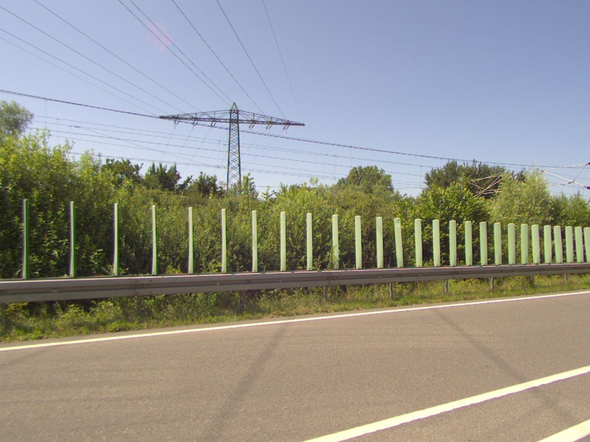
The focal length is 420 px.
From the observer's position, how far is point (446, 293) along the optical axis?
404 inches

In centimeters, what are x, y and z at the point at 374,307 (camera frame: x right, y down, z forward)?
(162, 171, 859)

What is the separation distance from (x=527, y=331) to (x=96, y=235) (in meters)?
8.56

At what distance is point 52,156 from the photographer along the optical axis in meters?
8.88

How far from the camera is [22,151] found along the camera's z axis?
853 cm

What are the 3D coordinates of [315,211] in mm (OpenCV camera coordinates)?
(575, -270, 12192)

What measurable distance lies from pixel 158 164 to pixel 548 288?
36930 millimetres

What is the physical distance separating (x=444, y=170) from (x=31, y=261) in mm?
65806

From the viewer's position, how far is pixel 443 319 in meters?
7.48

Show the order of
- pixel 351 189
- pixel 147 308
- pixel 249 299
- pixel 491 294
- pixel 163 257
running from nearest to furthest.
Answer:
pixel 147 308 → pixel 249 299 → pixel 163 257 → pixel 491 294 → pixel 351 189

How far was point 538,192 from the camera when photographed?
1946 centimetres

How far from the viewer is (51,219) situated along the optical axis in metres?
8.48

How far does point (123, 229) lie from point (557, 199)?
19.2 m

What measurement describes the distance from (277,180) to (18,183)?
626 centimetres

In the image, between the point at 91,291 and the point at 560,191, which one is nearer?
the point at 91,291

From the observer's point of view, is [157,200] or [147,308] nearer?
[147,308]

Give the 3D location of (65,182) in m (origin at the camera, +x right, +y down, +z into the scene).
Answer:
(-5.07, -0.81, 9.11)

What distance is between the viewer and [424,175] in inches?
2785

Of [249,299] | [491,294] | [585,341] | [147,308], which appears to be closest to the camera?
[585,341]

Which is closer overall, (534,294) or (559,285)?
(534,294)

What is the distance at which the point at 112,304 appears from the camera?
23.5 ft

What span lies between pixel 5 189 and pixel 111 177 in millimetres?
2297

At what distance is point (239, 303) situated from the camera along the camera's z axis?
8172mm
